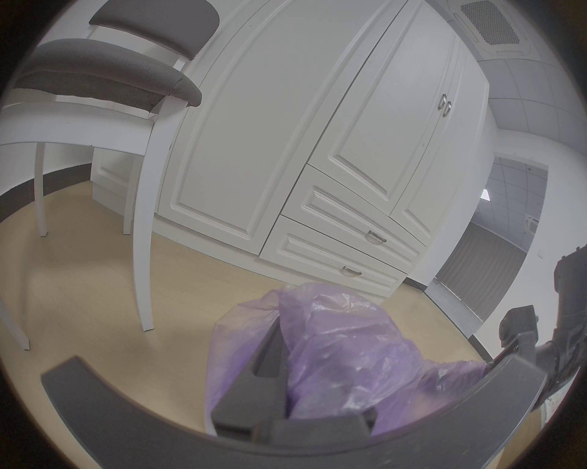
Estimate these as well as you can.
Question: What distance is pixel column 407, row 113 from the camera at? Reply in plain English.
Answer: Pixel column 407, row 113 is at a depth of 16.2 in.

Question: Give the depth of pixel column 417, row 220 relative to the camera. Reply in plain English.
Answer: The depth at pixel column 417, row 220 is 24.3 in.

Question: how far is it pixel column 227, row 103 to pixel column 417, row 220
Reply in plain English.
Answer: The vector from pixel column 227, row 103 to pixel column 417, row 220 has a length of 34.1 in.

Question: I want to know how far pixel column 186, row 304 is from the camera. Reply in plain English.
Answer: Looking through the camera, pixel column 186, row 304 is about 13.6 in away.

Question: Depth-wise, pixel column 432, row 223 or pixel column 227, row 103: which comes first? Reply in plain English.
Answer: Measured from the camera, the closer of pixel column 432, row 223 and pixel column 227, row 103 is pixel column 227, row 103.

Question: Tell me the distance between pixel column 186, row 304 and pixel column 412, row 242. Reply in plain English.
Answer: Measured in 3D, the distance from pixel column 186, row 304 to pixel column 412, row 242 is 36.6 in.

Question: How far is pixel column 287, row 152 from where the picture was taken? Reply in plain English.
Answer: The depth at pixel column 287, row 152 is 17.3 in.

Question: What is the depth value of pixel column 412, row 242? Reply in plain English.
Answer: The range from the camera to pixel column 412, row 242 is 26.1 in.

